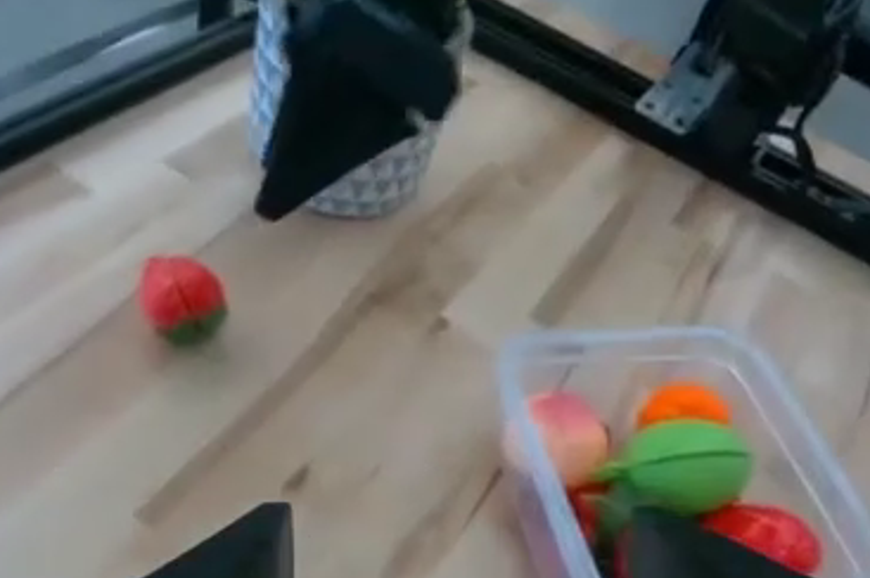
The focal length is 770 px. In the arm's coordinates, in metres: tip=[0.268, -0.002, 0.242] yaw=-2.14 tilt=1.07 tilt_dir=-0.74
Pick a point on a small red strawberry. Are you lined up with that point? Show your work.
Small red strawberry: pixel (183, 304)
Spot straight below the gripper: below the image
Error right in the image ≈ -0.063 m
Error up in the image ≈ 0.243 m
Image right, in the arm's axes = (cos(yaw), sin(yaw)) = (cos(-2.14), sin(-2.14)) = (-0.539, -0.842)
Image up, in the arm's axes = (-sin(yaw), cos(yaw)) = (0.842, -0.539)
Move = error right × image right + error up × image up = -0.063 × (-0.539, -0.842) + 0.243 × (0.842, -0.539) = (0.239, -0.078) m
Goal = tip + move = (0.268, -0.002) + (0.239, -0.078) = (0.507, -0.080) m
Length of the move = √(0.239² + (-0.078)²) = 0.251 m
Lined up (within 0.02 m)? 0.251 ≥ 0.02, so no
